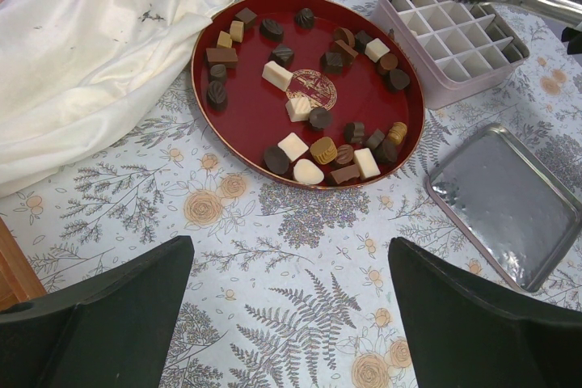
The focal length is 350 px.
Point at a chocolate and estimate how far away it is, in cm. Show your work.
Location: (272, 30)
Edge pixels: (260, 24), (283, 35)
Apparent span = √((283 - 260)² + (35 - 24)²) = 25 px
Actual span ≈ 3.4 cm
Depth = focal length · actual span / apparent span = 350 · 3.4 / 25 = 47.6 cm
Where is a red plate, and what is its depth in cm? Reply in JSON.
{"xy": [252, 124], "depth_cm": 41.2}
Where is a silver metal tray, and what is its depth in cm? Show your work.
Location: (516, 212)
Edge pixels: (457, 150), (560, 259)
Apparent span = √((560 - 457)² + (259 - 150)²) = 150 px
Actual span ≈ 18.9 cm
Depth = focal length · actual span / apparent span = 350 · 18.9 / 150 = 44.1 cm
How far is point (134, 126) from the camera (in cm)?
38.1
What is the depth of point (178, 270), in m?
0.13
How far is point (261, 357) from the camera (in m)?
0.32
